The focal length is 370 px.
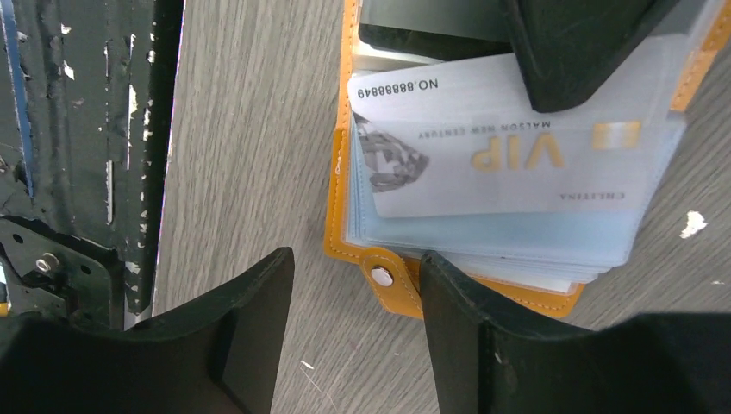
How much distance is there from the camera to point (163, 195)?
0.17m

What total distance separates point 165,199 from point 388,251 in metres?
0.11

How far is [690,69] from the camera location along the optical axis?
0.323ft

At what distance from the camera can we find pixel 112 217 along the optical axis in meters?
0.19

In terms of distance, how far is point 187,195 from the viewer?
169 mm

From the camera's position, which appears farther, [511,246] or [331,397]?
[331,397]

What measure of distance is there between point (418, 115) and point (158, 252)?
15.6cm

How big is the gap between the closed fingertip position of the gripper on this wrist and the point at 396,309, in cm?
3.2

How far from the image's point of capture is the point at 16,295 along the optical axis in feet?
0.74

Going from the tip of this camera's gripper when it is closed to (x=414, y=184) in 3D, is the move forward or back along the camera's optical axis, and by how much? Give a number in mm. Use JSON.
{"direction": "back", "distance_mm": 19}

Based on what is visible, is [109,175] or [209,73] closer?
[209,73]

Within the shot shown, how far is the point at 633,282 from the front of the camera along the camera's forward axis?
0.459 feet

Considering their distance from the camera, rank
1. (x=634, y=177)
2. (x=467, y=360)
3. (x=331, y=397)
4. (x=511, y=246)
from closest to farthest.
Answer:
(x=467, y=360) < (x=634, y=177) < (x=511, y=246) < (x=331, y=397)

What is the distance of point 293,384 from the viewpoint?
220mm

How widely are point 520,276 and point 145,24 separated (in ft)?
0.55

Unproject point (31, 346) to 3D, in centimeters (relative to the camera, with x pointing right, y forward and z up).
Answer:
(-3.2, 3.6, -1.3)

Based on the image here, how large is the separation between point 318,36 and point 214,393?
10.8cm

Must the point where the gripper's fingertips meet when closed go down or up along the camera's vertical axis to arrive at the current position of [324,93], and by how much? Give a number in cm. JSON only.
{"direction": "up", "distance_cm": 6.0}

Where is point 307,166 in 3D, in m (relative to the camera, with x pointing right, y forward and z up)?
(-0.021, 0.148, 0.018)

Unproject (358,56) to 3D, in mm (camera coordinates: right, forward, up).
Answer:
(-1, 119, 50)

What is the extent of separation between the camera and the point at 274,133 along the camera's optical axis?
0.474 feet

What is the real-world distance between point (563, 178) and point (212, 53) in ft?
0.42

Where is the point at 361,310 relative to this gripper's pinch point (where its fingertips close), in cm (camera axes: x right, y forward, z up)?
(0.3, 2.9, -2.9)

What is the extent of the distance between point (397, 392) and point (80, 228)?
19.1 centimetres

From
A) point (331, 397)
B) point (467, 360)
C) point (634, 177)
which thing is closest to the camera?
point (467, 360)

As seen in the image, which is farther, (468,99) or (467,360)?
(468,99)

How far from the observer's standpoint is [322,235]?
163 millimetres
